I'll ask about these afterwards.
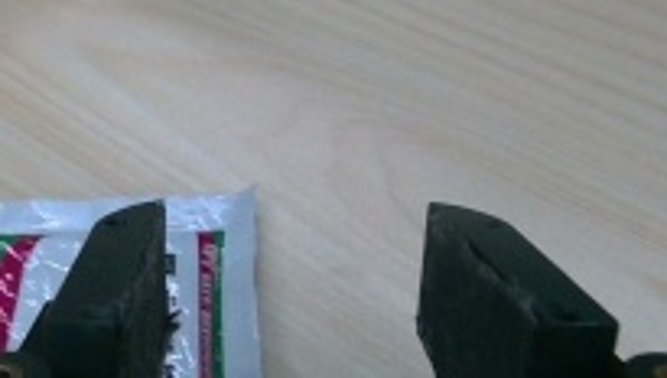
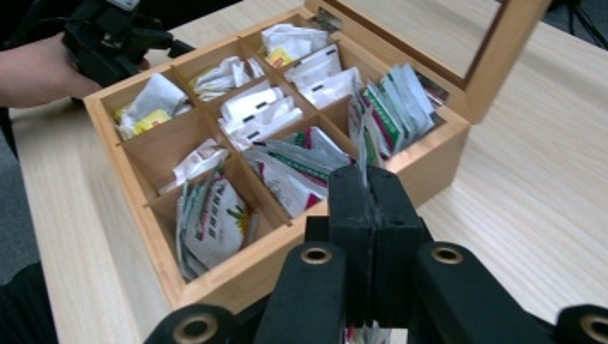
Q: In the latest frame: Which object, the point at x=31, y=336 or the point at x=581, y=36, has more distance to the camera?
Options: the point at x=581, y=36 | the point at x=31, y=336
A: the point at x=581, y=36
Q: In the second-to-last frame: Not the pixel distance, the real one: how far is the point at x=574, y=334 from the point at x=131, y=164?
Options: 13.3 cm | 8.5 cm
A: 13.3 cm
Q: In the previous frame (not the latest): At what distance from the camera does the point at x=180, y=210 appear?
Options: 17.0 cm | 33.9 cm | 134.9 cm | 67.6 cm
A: 17.0 cm
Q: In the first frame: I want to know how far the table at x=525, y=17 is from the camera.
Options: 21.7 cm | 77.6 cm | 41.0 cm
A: 21.7 cm
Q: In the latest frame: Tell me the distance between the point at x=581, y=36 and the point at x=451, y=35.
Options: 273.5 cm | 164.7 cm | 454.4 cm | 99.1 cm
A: 164.7 cm
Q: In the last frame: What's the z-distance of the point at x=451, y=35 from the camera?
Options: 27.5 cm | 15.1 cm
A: 27.5 cm
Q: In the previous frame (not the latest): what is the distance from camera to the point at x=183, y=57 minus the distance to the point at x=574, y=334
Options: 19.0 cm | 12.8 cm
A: 12.8 cm
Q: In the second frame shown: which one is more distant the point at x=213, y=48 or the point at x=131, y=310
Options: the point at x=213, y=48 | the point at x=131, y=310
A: the point at x=213, y=48
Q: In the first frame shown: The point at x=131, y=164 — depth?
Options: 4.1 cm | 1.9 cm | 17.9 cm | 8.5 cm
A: 17.9 cm
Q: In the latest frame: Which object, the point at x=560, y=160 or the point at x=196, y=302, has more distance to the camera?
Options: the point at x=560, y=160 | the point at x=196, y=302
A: the point at x=560, y=160
